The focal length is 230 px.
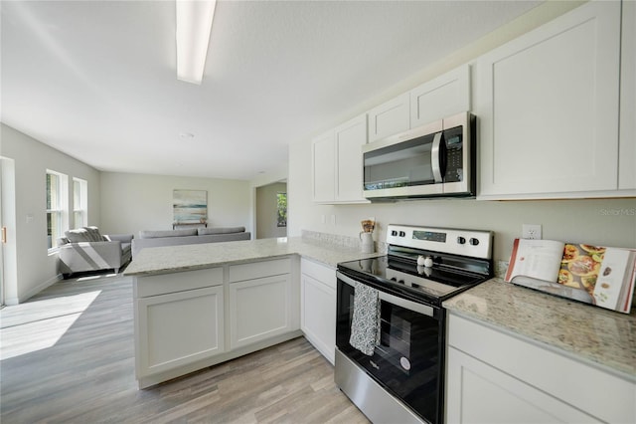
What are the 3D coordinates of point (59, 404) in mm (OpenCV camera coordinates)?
(-1742, 1294, 1537)

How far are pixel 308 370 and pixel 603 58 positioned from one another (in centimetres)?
245

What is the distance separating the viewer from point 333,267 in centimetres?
178

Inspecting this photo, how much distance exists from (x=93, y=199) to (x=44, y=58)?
591 centimetres

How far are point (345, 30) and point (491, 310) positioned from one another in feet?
5.44

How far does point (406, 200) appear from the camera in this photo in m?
1.88

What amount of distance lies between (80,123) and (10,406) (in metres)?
2.87

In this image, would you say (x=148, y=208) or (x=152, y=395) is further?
(x=148, y=208)

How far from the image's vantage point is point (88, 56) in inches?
62.1

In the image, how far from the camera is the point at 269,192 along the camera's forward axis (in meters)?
8.45

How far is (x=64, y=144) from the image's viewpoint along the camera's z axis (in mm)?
3727

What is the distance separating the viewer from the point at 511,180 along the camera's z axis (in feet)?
3.79

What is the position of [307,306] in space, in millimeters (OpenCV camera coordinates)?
(-98, 880, 2141)

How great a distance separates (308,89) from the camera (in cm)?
205

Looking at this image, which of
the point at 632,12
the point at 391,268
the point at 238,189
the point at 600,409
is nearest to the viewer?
the point at 600,409

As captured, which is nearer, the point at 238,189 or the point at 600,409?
the point at 600,409

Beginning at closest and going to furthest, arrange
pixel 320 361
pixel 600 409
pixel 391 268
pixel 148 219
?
pixel 600 409 < pixel 391 268 < pixel 320 361 < pixel 148 219

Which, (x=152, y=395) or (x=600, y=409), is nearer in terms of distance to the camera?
(x=600, y=409)

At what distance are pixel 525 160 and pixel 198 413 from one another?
7.84 ft

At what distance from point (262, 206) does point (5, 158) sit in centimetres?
580

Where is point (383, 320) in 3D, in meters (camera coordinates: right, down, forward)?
(0.39, 0.65, 1.36)

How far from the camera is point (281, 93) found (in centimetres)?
212

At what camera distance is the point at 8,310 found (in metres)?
2.87
